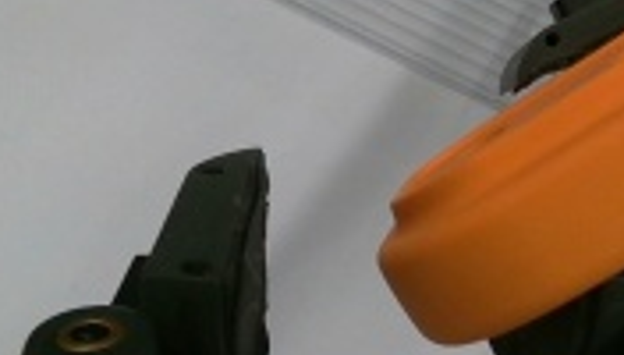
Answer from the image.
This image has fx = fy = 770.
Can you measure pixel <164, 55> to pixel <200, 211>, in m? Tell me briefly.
Around 0.249 metres.
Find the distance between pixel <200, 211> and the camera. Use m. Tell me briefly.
0.094 metres from the camera.
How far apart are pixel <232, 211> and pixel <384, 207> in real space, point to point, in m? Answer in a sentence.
I'd say 0.214 metres.
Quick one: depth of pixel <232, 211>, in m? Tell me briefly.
0.094 metres, roughly.
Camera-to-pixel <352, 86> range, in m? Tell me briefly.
About 0.336 metres from the camera.
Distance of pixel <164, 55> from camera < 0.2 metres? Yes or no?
no
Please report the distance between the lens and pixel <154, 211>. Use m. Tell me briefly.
Estimated at 0.292 metres.
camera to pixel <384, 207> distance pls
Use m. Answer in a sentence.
It's roughly 0.304 metres from the lens.
